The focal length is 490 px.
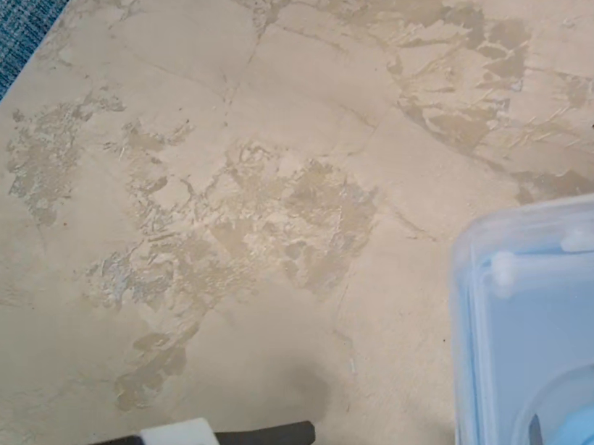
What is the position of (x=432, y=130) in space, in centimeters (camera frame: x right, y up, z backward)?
(9.3, 5.9, -33.0)

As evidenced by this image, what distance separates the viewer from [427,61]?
35.6 centimetres

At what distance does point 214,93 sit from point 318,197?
0.145 m

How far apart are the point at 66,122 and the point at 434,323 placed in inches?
15.45

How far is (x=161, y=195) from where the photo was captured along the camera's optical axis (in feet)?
1.397

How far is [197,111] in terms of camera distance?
0.446 metres

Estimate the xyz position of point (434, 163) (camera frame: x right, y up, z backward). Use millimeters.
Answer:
(92, 36, -319)

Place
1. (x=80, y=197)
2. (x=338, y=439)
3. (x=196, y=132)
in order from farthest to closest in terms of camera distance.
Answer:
(x=80, y=197)
(x=196, y=132)
(x=338, y=439)

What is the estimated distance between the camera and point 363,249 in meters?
0.320

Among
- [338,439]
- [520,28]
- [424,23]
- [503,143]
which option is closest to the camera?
[338,439]

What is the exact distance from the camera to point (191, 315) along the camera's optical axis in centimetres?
36.6

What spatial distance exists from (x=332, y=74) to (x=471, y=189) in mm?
149

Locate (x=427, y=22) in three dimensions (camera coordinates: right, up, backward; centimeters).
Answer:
(9.9, 13.9, -37.0)

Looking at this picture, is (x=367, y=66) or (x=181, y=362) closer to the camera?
(x=181, y=362)

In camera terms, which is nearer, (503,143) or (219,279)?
(503,143)

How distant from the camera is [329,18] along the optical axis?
1.373 feet

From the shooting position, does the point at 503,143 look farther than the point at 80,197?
No

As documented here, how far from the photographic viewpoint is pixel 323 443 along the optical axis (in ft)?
0.923

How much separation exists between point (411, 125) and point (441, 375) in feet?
0.536

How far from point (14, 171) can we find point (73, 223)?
10.3 centimetres

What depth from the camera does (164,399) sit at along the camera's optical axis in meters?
0.348

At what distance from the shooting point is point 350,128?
14.35 inches

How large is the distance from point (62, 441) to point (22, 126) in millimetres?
293
